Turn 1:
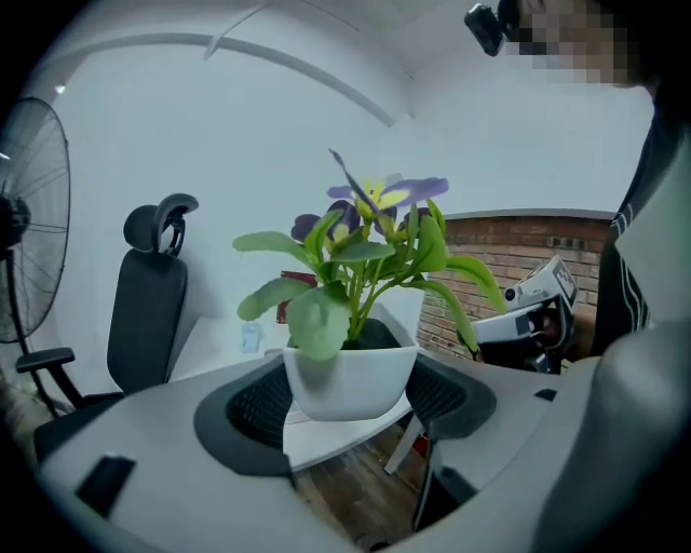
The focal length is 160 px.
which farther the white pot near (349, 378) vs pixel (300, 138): pixel (300, 138)
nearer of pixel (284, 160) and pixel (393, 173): pixel (284, 160)
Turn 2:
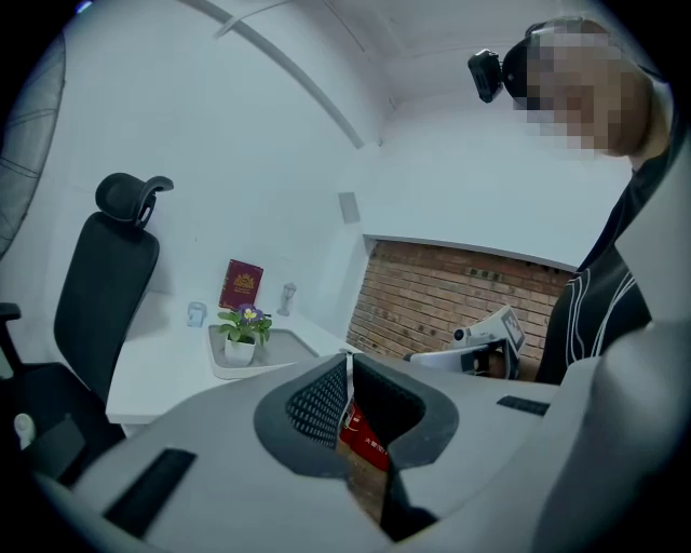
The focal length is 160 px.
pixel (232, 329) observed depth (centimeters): 29.5
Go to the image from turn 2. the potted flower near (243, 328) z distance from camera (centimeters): 30.4
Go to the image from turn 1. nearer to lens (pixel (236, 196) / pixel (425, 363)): pixel (425, 363)
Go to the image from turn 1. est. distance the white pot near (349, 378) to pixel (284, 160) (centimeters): 80.2
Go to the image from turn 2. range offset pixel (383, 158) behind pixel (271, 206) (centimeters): 43.2
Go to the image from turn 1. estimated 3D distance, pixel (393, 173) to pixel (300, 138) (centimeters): 60.3
